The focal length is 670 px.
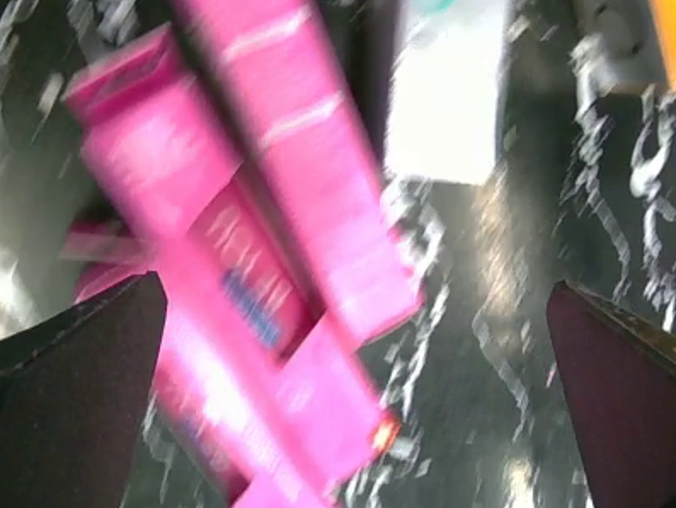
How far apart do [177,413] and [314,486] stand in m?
0.059

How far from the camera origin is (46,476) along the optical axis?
0.322 ft

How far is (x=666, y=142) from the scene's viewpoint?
31.6 centimetres

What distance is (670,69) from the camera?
9.80 inches

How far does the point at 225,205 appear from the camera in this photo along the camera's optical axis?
23.9 centimetres

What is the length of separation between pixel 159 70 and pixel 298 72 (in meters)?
0.050

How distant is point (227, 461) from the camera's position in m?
0.249

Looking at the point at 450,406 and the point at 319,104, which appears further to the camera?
the point at 450,406

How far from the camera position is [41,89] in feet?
0.762

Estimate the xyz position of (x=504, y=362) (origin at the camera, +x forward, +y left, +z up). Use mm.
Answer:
(317, -80, -51)

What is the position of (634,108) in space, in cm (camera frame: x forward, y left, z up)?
(30.6, -14.1, 6.9)

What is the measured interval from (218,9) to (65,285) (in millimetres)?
116

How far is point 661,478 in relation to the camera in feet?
0.314

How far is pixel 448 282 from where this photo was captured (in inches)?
11.72

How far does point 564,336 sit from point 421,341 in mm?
162

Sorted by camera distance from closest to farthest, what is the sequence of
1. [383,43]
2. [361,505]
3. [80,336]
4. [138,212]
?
[80,336] → [138,212] → [383,43] → [361,505]

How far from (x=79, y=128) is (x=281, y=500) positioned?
0.509ft

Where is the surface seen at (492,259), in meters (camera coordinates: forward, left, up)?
(0.302, -0.071, -0.002)

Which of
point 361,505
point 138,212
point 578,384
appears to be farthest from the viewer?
point 361,505

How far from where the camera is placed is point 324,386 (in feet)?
0.829

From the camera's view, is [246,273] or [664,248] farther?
[664,248]

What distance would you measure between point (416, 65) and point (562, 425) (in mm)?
205

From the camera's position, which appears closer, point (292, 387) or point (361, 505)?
point (292, 387)
